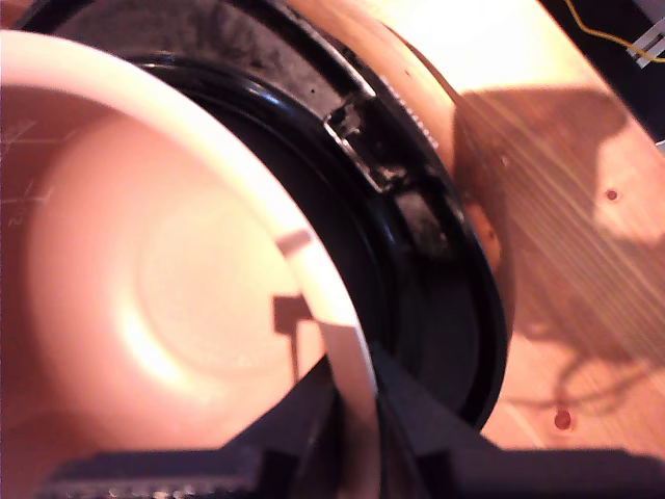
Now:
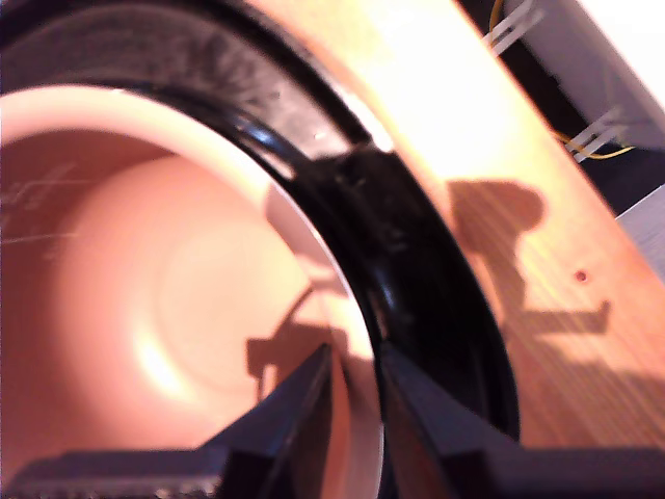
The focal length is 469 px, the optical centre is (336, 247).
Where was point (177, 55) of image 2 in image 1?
[187, 28]
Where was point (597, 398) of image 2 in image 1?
[629, 313]
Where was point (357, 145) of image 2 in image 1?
[348, 96]
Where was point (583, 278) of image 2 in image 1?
[614, 196]
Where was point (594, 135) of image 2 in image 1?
[660, 35]
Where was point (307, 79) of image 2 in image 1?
[299, 39]
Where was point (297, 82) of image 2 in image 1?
[291, 42]
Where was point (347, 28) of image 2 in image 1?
out of view
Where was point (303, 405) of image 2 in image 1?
on the gripper
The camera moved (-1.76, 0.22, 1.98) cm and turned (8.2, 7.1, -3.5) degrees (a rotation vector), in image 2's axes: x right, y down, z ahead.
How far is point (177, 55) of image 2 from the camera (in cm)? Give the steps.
Same point in image 1: (187, 28)
Lens distortion: small
With the camera's turn undone = (187, 28) rotated by (-8.2, -7.1, 3.5) degrees = (142, 87)
Shift in x = 142 - 177 = -35 px
Pixels from centre = 142 - 336 = -194 px
Depth = (focal length × move right - pixels from centre × move ahead) / shift = (469 × (-1.76) - (-194) × 1.98) / (-35) = (-825.44 - (-384.12)) / (-35) = -441.32 / (-35) = 12.6 cm
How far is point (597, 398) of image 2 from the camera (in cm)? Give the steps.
Same point in image 1: (629, 313)
Lens distortion: small
With the camera's turn undone = (629, 313) rotated by (-8.2, -7.1, 3.5) degrees = (555, 392)
Shift in x = 555 - 597 = -42 px
Pixels from centre = 555 - 336 = 219 px
Depth = (focal length × move right - pixels from centre × move ahead) / shift = (469 × (-1.76) - 219 × 1.98) / (-42) = (-825.44 - 433.62) / (-42) = -1259.06 / (-42) = 30.0 cm
